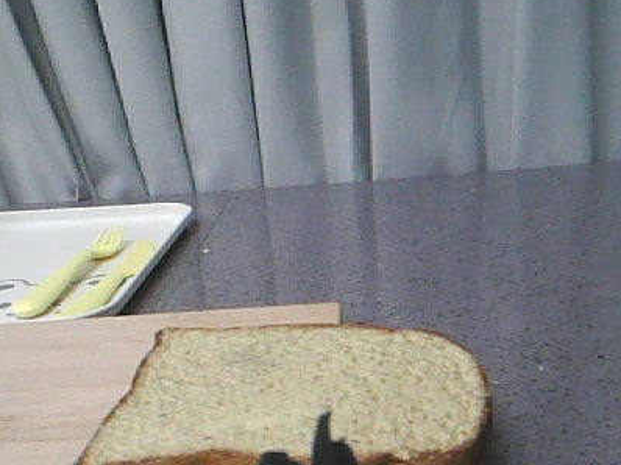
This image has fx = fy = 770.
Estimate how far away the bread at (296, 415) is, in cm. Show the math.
Actual size ~ 14.1 cm
Endpoints: (103, 422), (491, 409)
Apparent size = sqrt((491 - 103)**2 + (422 - 409)**2) = 388 px
Depth = focal length * actual size / apparent size = 770 * 14.1 / 388 = 28.0 cm
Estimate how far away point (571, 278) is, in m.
0.472
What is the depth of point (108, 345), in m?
0.392
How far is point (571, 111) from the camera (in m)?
0.721
